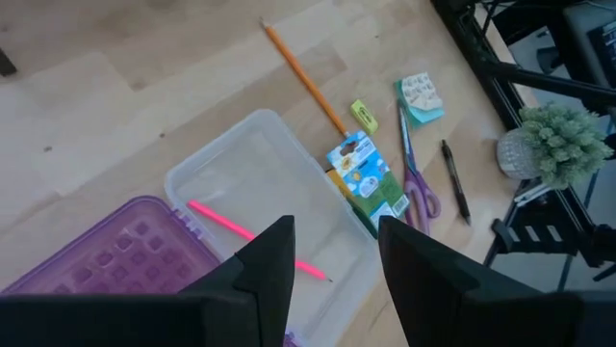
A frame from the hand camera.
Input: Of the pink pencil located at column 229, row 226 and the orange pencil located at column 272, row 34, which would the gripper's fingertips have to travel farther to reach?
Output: orange pencil
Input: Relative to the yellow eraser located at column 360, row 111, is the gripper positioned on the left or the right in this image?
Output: left
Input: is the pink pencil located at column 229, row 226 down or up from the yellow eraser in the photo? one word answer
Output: down
